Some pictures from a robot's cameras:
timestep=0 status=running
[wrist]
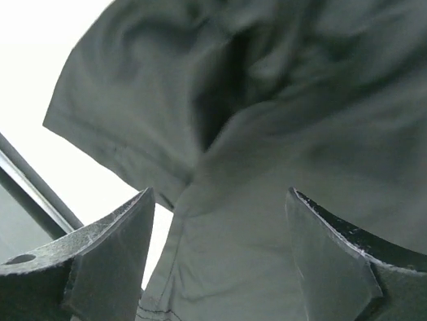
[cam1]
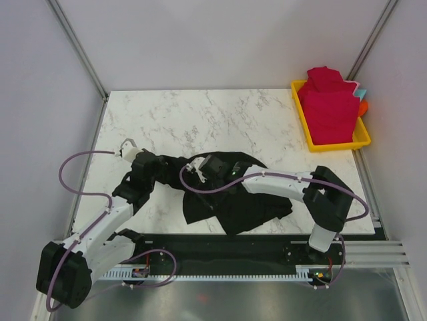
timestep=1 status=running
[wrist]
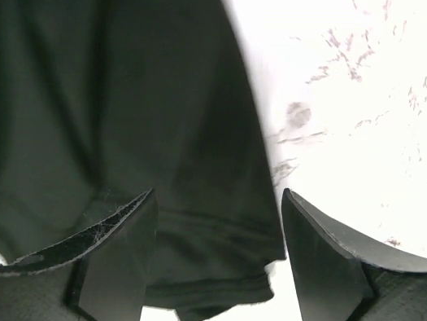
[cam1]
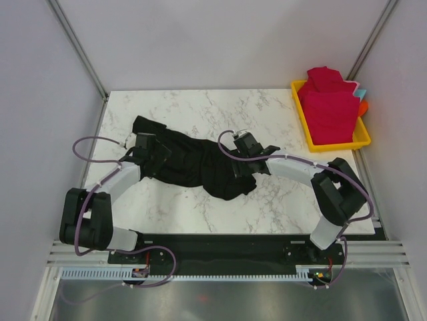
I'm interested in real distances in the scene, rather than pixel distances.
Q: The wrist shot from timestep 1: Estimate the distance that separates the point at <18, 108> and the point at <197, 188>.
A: 10.1 centimeters
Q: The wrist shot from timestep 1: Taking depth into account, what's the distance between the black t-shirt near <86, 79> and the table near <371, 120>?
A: 14.7 centimeters
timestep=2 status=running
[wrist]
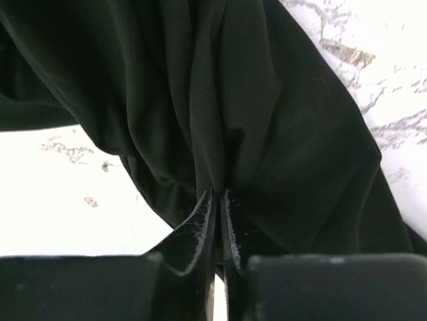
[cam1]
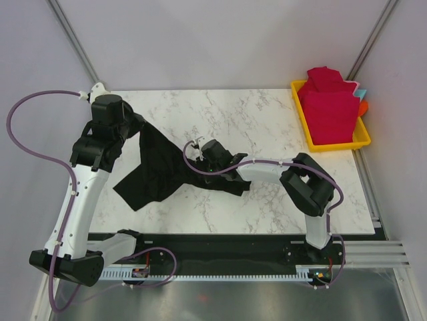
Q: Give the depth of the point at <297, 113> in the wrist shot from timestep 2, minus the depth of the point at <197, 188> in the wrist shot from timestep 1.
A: -2.9 centimeters
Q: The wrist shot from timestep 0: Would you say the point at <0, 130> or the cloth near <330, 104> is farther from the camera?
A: the point at <0, 130>
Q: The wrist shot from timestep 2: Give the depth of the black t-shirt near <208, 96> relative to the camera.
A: 14.1 centimeters
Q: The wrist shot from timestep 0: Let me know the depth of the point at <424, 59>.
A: 14.5 centimeters
